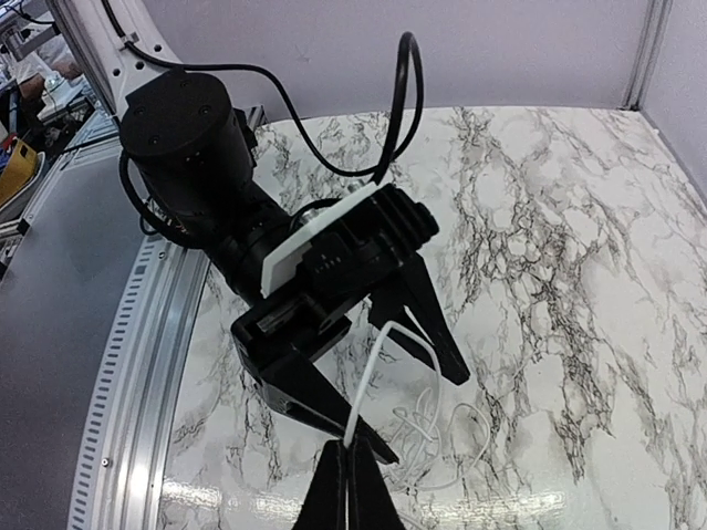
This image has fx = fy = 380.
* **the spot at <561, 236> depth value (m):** 0.40
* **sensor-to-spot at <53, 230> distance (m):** 0.56
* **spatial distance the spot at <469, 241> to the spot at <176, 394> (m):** 0.36
